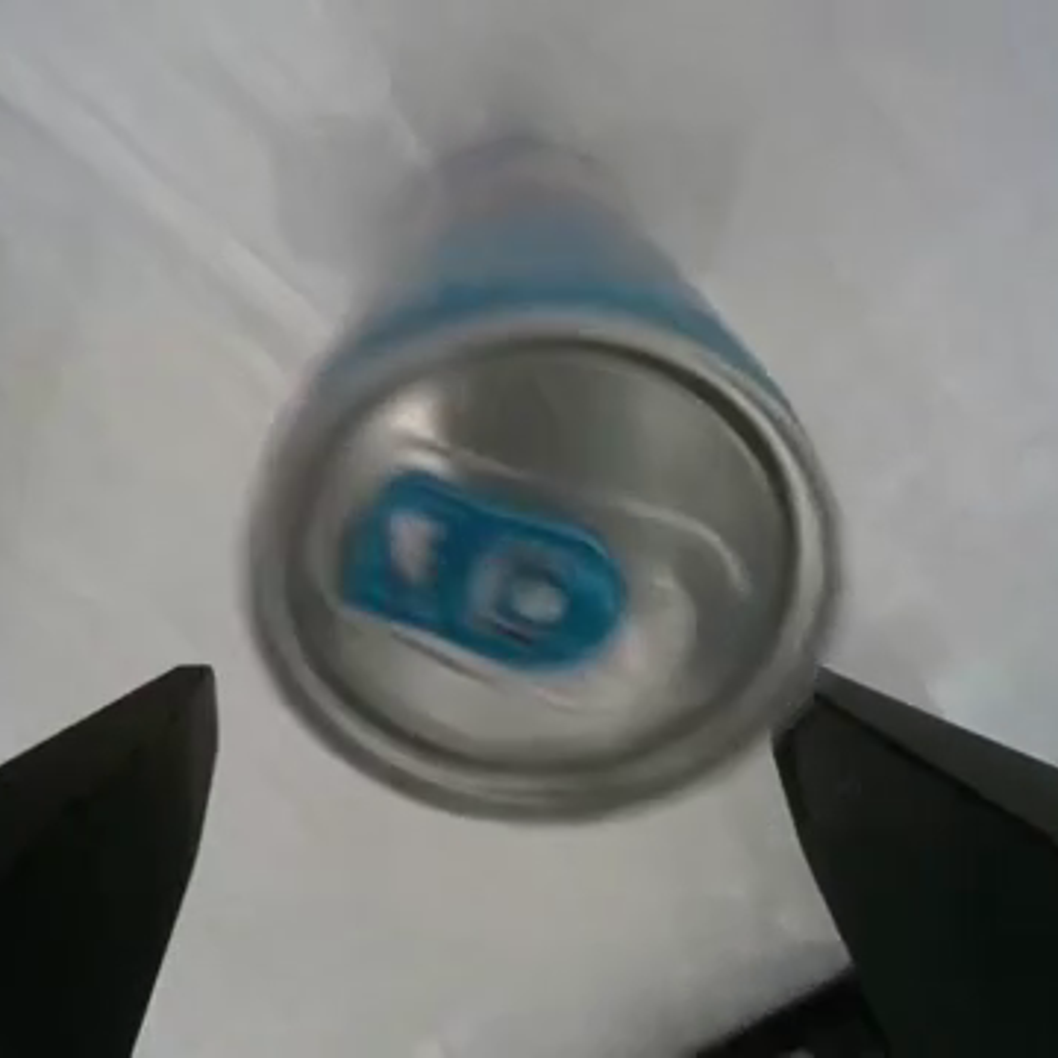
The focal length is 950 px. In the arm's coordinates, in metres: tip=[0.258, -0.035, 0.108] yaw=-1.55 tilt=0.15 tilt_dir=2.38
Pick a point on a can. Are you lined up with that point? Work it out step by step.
Can: at (545, 577)
Spot straight below the gripper: (486, 703)
Gap right in the image ≈ 0.005 m
Gap up in the image ≈ 0.026 m
Image right, in the arm's axes = (cos(yaw), sin(yaw)) = (cos(-1.55), sin(-1.55)) = (0.021, -1.000)
Image up, in the arm's axes = (-sin(yaw), cos(yaw)) = (1.000, 0.021)
Move = gap right · image right + gap up · image up = 0.005 · (0.021, -1.000) + 0.026 · (1.000, 0.021) = (0.026, -0.004) m
Goal = tip + move = (0.258, -0.035) + (0.026, -0.004) = (0.284, -0.039) m
Length of the move = √(0.026² + (-0.004)²) = 0.026 m
Lined up (within 0.02 m)? 0.026 ≥ 0.02, so no
